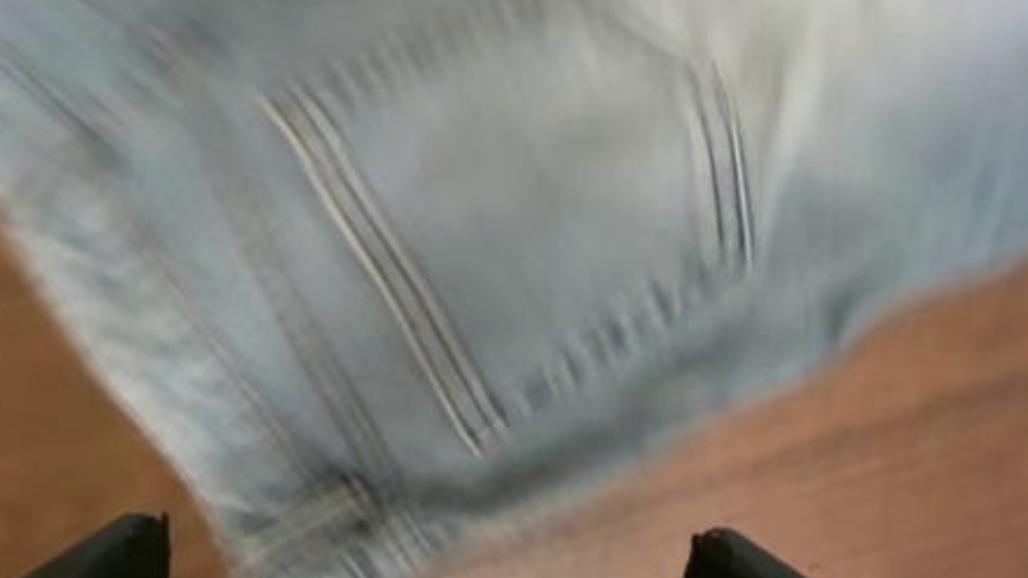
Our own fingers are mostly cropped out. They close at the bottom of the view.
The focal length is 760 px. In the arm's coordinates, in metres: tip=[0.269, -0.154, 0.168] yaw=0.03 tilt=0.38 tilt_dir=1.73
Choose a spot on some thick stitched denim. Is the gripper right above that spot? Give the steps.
Thick stitched denim: at (467, 156)
Going straight down, the gripper lands at: (453, 347)
Error right in the picture ≈ 0.004 m
Error up in the picture ≈ 0.068 m
Picture right, in the arm's axes = (cos(yaw), sin(yaw)) = (cos(0.03), sin(0.03)) = (1.000, 0.030)
Picture up, in the arm's axes = (-sin(yaw), cos(yaw)) = (-0.030, 1.000)
Move = error right × picture right + error up × picture up = 0.004 × (1.000, 0.030) + 0.068 × (-0.030, 1.000) = (0.002, 0.068) m
Target = tip + move = (0.269, -0.154) + (0.002, 0.068) = (0.271, -0.086) m
Length of the move = √(0.002² + 0.068²) = 0.068 m
Lined up (within 0.02 m)? 0.068 ≥ 0.02, so no
